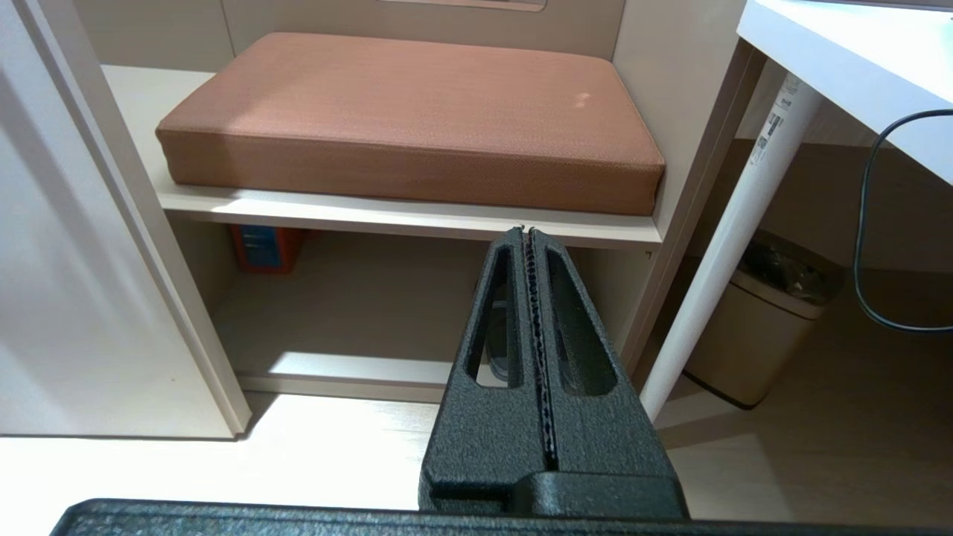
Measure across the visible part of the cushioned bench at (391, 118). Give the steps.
True size: about 66.0 cm
Edges: (179, 104), (651, 137)
Size in pixels = sqrt((651 - 179)^2 + (137 - 104)^2) = 473 px
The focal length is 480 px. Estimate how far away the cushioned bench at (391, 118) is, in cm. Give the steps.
Depth = focal length * true size / size in pixels = 480 * 66.0 / 473 = 67.0 cm
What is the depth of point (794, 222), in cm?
117.1
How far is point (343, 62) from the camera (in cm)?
81.6
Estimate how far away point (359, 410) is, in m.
0.895
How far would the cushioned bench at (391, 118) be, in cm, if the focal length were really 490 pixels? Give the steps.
Depth = focal length * true size / size in pixels = 490 * 66.0 / 473 = 68.4 cm
